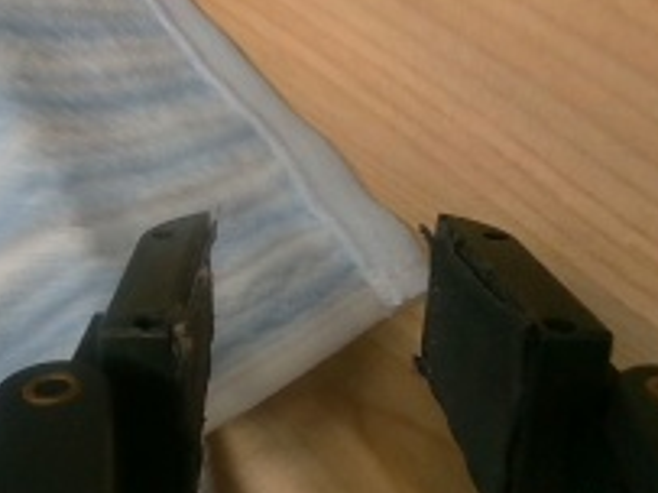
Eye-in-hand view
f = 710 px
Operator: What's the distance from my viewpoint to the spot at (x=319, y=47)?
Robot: approximately 0.161 m
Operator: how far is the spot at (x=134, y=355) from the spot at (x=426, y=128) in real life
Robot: approximately 0.096 m
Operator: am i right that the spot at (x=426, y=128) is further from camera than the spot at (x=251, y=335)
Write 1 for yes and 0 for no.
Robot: 1
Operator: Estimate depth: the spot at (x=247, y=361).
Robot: approximately 0.125 m
